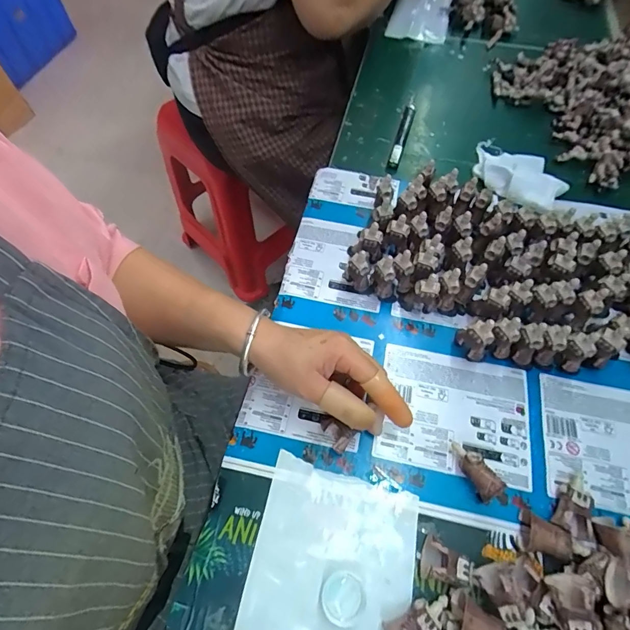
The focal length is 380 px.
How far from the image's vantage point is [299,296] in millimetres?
406

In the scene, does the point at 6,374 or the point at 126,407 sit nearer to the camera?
the point at 6,374

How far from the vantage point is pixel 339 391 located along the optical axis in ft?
1.019

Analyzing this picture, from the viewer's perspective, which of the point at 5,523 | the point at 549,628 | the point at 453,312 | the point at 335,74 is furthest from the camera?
the point at 335,74

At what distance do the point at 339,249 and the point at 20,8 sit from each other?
7.156 feet

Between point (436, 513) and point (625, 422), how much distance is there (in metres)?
0.195

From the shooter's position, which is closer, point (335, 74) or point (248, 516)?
point (248, 516)

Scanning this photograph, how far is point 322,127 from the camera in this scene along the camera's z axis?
28.60 inches

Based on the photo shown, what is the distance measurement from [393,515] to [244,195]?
846mm

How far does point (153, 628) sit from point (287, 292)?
0.315 m

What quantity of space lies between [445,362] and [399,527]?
0.153 metres

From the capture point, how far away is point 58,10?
1.736 m

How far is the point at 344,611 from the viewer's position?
274 millimetres

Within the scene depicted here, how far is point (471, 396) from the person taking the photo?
1.175 feet

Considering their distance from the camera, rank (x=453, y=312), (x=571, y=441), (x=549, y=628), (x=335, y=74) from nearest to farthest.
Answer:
(x=549, y=628) < (x=571, y=441) < (x=453, y=312) < (x=335, y=74)

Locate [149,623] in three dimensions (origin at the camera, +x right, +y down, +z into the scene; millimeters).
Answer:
(-137, 254, 316)

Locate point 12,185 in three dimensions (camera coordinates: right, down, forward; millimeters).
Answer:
(-160, -68, 203)

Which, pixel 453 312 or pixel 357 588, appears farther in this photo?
pixel 453 312

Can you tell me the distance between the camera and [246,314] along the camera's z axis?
1.106ft

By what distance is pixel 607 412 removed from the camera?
350mm

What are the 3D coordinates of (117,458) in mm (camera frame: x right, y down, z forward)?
(-106, 77, 205)

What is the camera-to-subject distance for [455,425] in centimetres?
34.5

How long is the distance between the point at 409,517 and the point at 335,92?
2.241 ft
